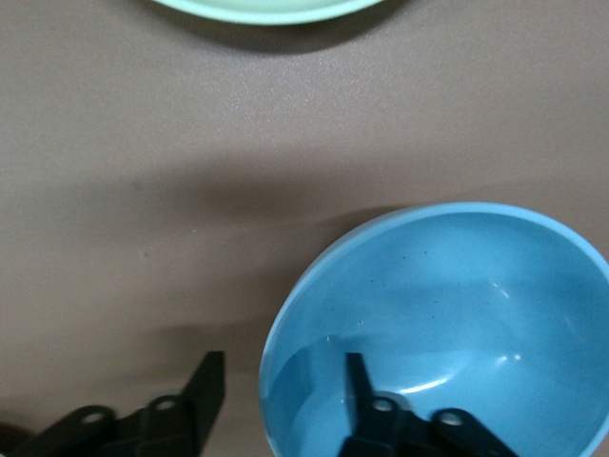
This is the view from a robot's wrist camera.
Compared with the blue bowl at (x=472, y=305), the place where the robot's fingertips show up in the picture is lower.
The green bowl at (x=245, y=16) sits 0.141 m from the gripper's fingertips.
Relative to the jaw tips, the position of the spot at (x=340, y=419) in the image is lower.
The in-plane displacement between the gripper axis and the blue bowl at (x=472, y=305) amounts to 0.084 m to the right and 0.030 m up.
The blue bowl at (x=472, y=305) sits 0.164 m from the camera.
